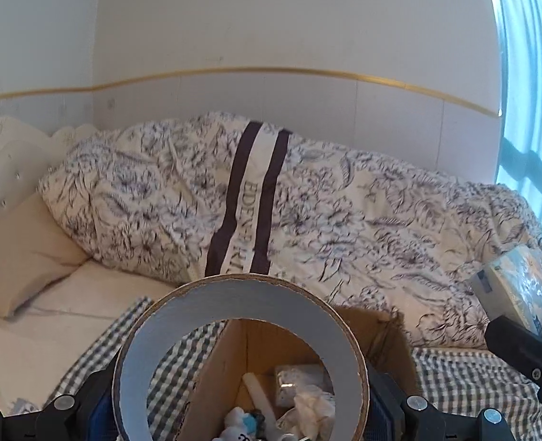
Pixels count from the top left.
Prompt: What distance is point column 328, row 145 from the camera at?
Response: Roughly 0.882 m.

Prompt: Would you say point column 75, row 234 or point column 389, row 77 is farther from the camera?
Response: Point column 389, row 77.

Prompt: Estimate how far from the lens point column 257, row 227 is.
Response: Roughly 0.732 m.

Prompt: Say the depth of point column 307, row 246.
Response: Roughly 0.672 m.

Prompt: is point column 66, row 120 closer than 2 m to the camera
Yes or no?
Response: Yes.

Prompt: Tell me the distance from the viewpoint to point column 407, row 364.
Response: Roughly 0.279 m.

